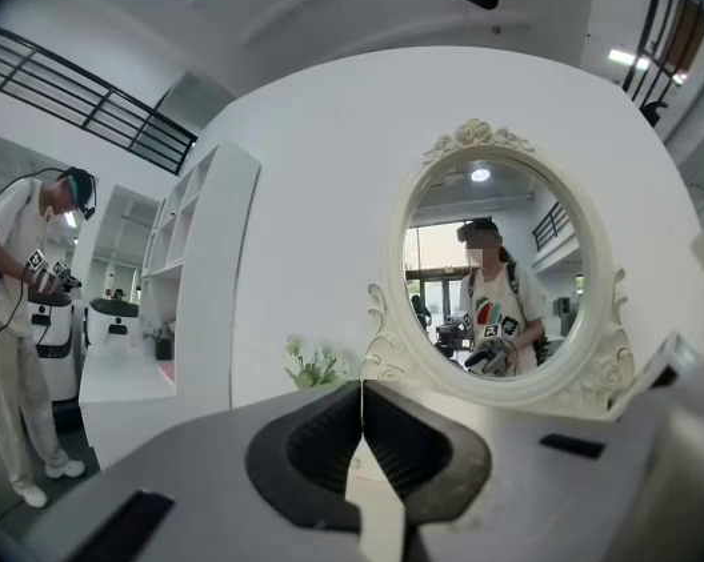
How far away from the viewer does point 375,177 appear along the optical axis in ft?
1.859

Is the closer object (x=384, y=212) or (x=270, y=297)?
(x=384, y=212)

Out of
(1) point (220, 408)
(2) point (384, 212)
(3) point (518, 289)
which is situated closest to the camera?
(3) point (518, 289)

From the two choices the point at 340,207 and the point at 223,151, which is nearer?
the point at 340,207

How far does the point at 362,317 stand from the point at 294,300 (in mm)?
257

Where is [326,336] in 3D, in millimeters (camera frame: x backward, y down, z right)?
(-551, 156, -73)

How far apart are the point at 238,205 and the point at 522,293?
3.684ft

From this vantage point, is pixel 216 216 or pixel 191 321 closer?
pixel 191 321

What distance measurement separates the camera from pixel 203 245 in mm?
716

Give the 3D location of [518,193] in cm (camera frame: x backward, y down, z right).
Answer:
(-38.7, -21.8, 41.1)

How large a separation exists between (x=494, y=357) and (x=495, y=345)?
2.6 cm

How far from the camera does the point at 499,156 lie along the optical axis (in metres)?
0.400

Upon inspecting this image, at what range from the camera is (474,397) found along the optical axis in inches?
13.30

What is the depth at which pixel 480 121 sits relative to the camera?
15.40 inches

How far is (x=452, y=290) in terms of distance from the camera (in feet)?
1.423

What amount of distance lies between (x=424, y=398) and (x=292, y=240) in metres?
0.694

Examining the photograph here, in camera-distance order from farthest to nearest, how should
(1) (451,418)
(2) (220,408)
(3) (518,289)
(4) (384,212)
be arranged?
(2) (220,408) → (4) (384,212) → (3) (518,289) → (1) (451,418)

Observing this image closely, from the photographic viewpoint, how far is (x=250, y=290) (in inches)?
30.86

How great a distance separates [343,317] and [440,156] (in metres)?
0.504

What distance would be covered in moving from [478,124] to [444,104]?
0.681ft

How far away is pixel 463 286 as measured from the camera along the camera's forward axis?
42.5cm

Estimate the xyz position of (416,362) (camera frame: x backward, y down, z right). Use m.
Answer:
(-0.411, 0.181, 0.141)

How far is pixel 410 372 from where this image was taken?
1.361 feet
